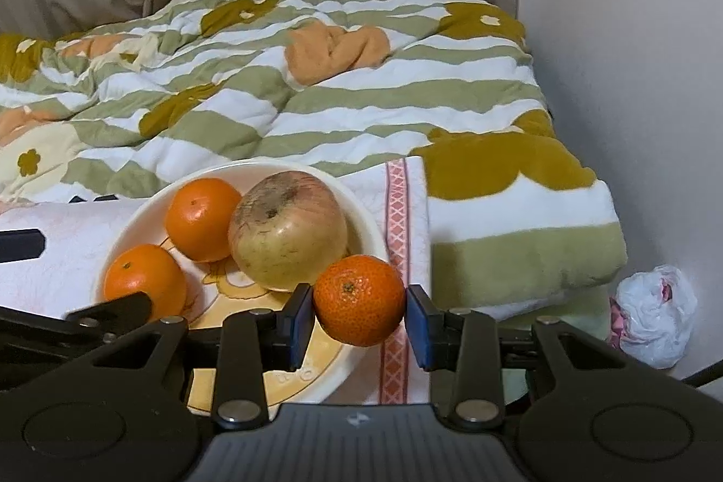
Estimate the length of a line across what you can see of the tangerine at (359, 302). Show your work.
Physical span: about 3.1 cm
Opposite edges: (359, 255), (359, 346)
Apparent span = 346 - 255 = 91 px
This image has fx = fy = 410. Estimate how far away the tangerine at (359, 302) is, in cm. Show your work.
Distance = focal length * physical span / apparent span = 410 * 3.1 / 91 = 14.0 cm
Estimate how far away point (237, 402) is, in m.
0.06
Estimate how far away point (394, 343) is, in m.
0.22
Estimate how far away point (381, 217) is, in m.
0.30
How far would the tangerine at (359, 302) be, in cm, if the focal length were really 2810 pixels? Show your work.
Distance = focal length * physical span / apparent span = 2810 * 3.1 / 91 = 95.7 cm
